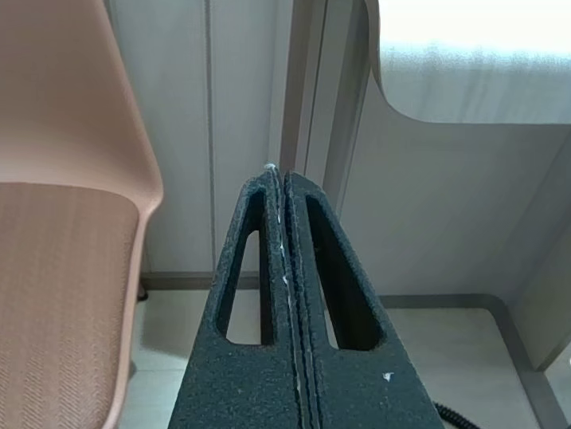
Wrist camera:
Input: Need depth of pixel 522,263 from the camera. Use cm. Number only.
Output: 117.5
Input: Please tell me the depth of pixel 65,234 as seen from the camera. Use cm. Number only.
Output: 63.3
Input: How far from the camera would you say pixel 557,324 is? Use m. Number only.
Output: 1.106
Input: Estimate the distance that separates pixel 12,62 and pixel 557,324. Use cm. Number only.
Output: 109.6
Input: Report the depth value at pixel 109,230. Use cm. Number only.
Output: 64.6
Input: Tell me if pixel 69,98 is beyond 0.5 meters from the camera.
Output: yes
